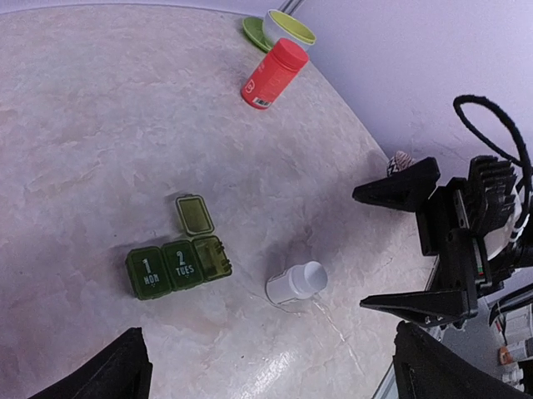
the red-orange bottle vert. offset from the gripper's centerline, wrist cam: up 89 millimetres
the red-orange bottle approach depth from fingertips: 351 millimetres
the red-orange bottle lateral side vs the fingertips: right
